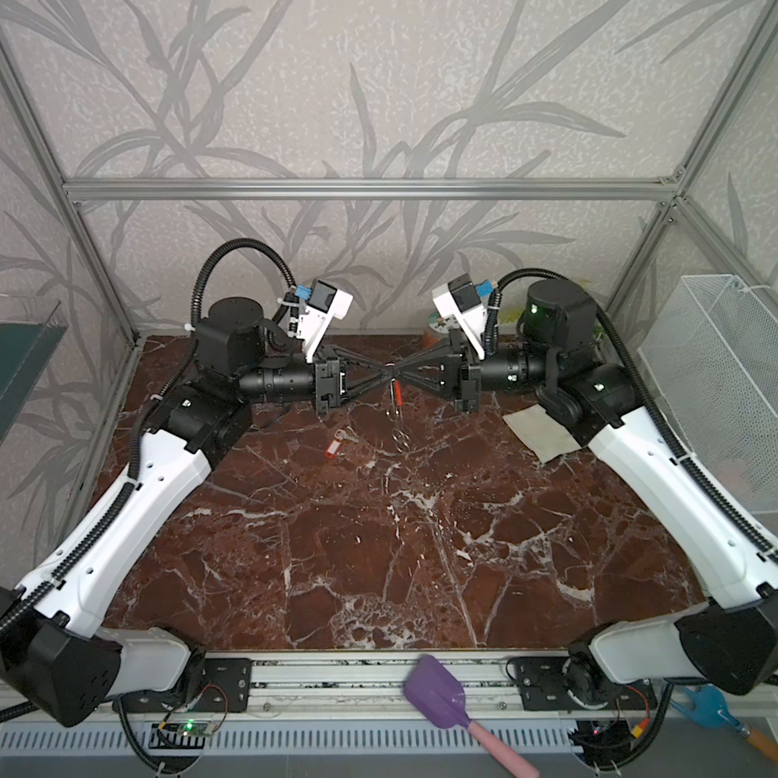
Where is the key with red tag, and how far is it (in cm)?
(340, 436), 105.0 cm
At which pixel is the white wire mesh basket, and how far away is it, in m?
(776, 430), 0.631 m
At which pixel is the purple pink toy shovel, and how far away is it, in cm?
(431, 690), 73.6 cm
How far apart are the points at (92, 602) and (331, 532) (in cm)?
54.5
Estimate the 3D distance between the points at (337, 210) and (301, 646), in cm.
82.0
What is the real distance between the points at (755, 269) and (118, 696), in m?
1.220
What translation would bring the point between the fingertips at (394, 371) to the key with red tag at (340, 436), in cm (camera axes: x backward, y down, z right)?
-43.7, 13.4, -7.1
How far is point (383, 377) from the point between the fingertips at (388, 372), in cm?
1.3
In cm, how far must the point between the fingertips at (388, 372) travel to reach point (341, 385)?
6.4
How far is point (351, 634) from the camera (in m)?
0.801
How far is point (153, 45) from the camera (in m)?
0.801
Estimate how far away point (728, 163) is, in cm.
88.2
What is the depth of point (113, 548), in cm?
42.7
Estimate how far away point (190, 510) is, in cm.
93.9
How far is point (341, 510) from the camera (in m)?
0.939
